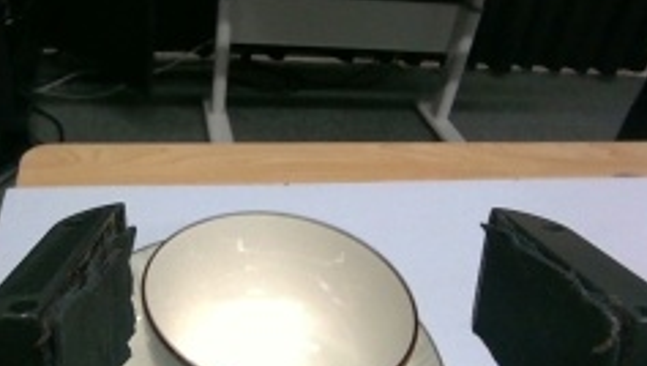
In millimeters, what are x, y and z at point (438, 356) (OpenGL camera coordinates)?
(54, -82, -283)

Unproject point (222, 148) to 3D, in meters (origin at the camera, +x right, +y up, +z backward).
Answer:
(-0.089, 0.030, -0.517)

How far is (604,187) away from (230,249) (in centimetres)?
37.3

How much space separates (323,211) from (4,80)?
1250 mm

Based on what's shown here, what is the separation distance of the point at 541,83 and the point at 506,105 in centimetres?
35.2

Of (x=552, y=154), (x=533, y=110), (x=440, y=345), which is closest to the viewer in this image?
(x=440, y=345)

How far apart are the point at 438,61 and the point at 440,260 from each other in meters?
2.112

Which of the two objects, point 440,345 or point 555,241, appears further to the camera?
point 440,345

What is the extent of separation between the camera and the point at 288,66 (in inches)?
87.45

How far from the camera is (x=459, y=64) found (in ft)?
6.240

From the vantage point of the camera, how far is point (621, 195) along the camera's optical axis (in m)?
0.523

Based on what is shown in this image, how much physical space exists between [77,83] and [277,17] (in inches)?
27.59

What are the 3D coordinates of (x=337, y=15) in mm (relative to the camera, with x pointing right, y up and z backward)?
(33, 493, -1813)

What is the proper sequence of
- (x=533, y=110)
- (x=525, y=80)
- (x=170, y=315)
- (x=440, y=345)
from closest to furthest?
(x=170, y=315) → (x=440, y=345) → (x=533, y=110) → (x=525, y=80)

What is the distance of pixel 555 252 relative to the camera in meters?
0.090

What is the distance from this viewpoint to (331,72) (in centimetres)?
226.3

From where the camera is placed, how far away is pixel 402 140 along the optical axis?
1.908 metres

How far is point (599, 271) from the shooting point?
84mm

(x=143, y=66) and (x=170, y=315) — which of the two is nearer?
(x=170, y=315)

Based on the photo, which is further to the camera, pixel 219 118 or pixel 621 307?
pixel 219 118

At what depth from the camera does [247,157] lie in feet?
1.680

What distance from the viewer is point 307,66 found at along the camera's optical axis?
7.404 ft

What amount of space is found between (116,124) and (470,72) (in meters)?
1.463
